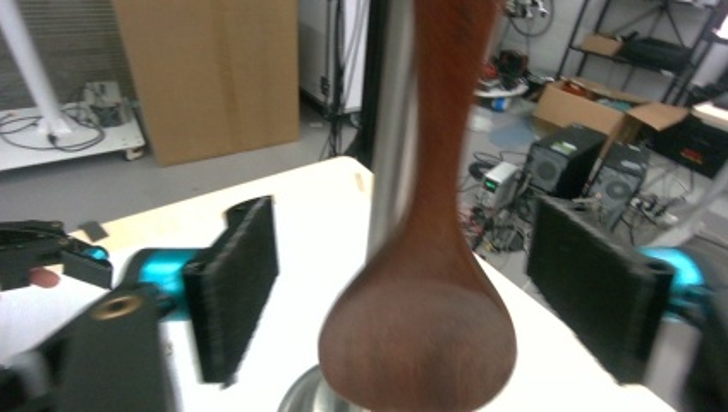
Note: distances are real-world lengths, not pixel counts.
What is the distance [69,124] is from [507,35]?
10.208ft

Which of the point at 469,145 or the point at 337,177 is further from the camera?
the point at 469,145

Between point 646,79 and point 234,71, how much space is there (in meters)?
2.609

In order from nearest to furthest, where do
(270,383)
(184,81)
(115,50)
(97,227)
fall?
(270,383)
(97,227)
(184,81)
(115,50)

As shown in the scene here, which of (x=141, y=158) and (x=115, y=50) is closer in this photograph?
(x=141, y=158)

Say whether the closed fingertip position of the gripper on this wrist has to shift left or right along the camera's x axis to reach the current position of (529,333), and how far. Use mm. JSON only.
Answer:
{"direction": "right", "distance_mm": 180}

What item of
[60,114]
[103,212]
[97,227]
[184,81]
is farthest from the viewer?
[60,114]

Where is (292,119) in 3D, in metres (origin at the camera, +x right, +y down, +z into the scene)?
(-0.388, -0.468, 2.034)

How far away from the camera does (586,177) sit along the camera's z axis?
5.403ft

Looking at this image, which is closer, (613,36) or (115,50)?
(115,50)

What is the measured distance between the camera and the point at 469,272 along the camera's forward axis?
0.113m

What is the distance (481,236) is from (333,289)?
118.9cm

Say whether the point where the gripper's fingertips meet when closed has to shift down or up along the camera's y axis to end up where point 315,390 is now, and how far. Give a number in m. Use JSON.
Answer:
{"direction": "down", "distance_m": 0.169}

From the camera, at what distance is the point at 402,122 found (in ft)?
0.464

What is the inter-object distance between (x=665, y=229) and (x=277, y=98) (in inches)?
76.18

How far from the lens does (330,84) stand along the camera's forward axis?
2175 mm

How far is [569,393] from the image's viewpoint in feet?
1.215

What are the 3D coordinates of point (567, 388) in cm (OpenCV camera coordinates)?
(20.6, 18.6, 37.4)

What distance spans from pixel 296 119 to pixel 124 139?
845 mm

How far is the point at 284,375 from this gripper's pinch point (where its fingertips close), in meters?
0.312

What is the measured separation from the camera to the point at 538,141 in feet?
4.972

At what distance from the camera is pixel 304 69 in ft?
7.667

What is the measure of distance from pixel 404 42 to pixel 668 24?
3.131 meters

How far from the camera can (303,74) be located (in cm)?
236.9

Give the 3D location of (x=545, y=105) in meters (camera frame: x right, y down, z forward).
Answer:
(1.158, -0.638, 2.378)

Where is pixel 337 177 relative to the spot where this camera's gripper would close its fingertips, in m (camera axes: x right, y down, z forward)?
(-0.056, -0.055, 0.551)

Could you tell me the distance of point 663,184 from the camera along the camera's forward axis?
6.556 ft
